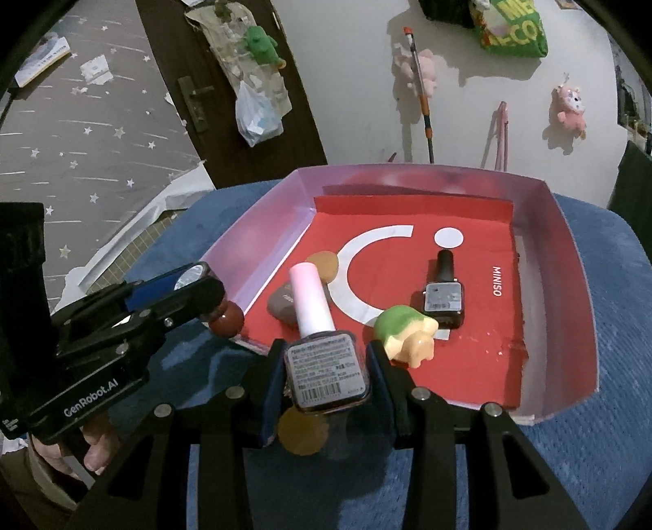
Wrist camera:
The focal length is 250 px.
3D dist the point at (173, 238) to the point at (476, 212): 557 mm.
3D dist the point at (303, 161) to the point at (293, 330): 1312 mm.
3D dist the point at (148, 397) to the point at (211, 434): 248 mm.
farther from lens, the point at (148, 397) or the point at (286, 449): The point at (148, 397).
